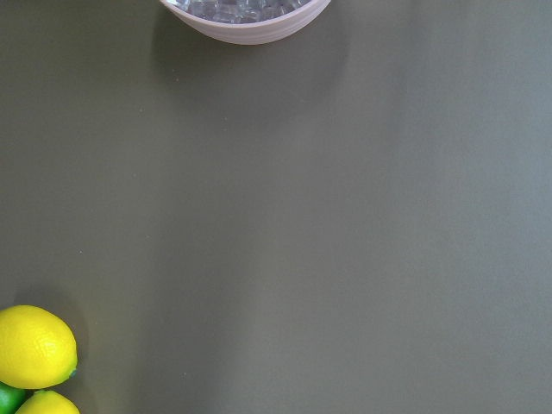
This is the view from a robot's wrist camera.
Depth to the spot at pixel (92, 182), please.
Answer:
16.1 inches.
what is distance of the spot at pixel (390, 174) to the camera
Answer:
It's about 15.2 inches away.
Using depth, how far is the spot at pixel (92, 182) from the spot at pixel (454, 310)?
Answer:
My estimate is 14.8 inches.
